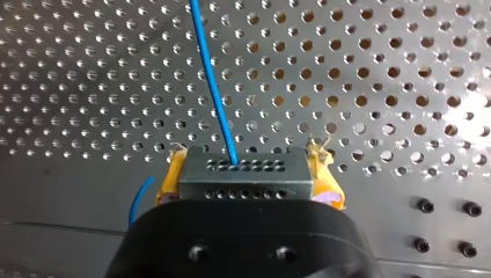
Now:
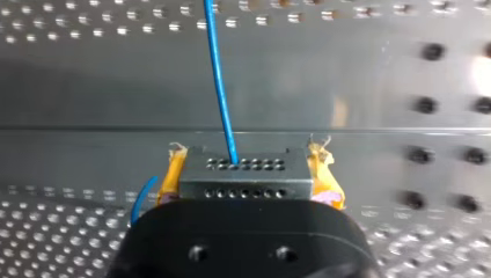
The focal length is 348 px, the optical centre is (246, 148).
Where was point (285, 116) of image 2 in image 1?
hidden
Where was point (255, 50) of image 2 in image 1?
hidden
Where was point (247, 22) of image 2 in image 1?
hidden
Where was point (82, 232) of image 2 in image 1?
out of view
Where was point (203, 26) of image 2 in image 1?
hidden
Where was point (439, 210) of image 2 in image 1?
out of view
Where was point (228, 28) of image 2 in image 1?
hidden
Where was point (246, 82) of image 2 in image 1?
hidden
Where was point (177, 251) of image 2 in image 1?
on the gripper
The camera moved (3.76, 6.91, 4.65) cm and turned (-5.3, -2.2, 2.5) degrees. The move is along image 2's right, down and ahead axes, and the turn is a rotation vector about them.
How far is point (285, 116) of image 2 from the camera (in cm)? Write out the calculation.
In image 1: hidden, so can't triangulate
Estimated depth ≈ 25.2 cm
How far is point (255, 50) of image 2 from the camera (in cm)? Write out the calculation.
In image 1: hidden, so can't triangulate
Estimated depth ≈ 24.6 cm
